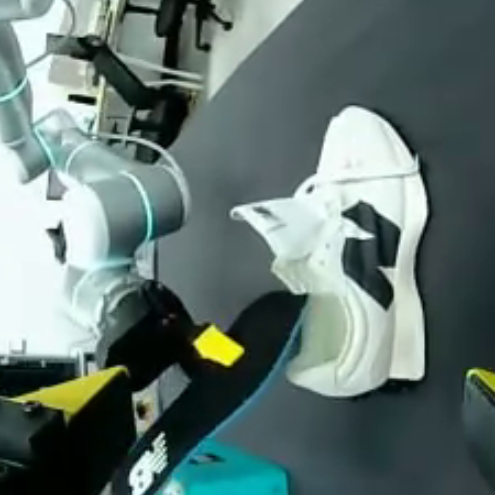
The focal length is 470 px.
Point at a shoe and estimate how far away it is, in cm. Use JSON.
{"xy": [344, 240], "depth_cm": 40.6}
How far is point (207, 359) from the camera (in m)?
0.396
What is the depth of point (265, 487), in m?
0.541
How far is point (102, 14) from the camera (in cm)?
363.4
